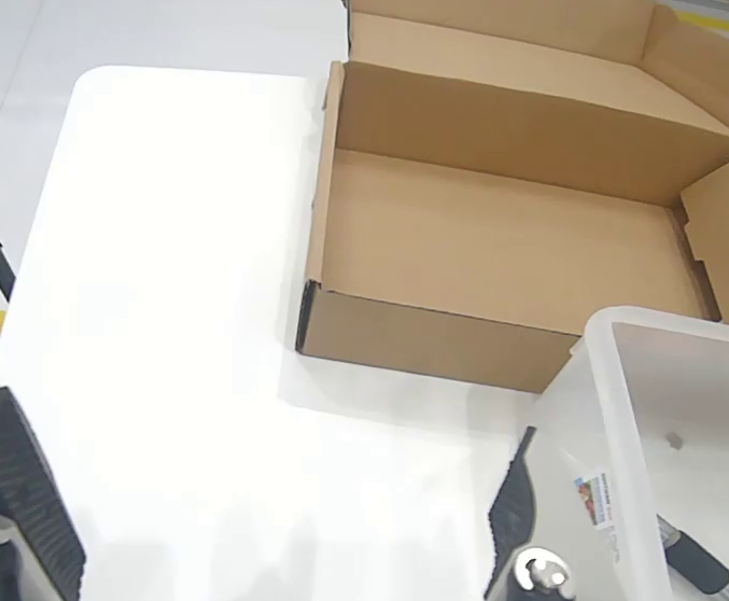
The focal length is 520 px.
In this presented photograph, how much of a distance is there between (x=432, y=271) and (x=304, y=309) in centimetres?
13.9

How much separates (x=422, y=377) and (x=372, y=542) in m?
0.110

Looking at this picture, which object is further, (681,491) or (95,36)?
(95,36)

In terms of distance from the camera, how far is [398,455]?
0.304 meters

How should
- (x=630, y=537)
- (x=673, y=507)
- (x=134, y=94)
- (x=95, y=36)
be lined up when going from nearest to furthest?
(x=630, y=537), (x=673, y=507), (x=134, y=94), (x=95, y=36)

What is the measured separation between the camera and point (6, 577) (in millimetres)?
63

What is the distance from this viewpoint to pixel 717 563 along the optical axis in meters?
0.295

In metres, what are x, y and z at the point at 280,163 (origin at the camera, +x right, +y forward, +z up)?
(-0.067, 0.433, 0.108)

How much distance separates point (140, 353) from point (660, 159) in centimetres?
42.6

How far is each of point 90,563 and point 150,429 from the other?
0.272ft

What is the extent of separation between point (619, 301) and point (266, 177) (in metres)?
0.280

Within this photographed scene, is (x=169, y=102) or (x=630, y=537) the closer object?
(x=630, y=537)

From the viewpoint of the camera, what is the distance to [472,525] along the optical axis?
289 mm

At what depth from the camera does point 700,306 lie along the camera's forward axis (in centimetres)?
45.0

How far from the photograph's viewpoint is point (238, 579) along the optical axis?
23.9 centimetres

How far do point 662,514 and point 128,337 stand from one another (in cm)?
34.4

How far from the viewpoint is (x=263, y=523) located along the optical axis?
260 millimetres

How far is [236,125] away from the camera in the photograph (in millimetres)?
450

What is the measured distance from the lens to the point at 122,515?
244 millimetres

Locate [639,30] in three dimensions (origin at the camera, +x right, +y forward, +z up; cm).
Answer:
(26.6, 62.3, 26.3)

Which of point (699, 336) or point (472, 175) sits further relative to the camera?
point (472, 175)

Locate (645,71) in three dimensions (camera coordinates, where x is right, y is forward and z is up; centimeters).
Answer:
(27.2, 61.8, 22.1)

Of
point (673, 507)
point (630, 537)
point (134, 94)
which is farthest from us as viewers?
point (134, 94)
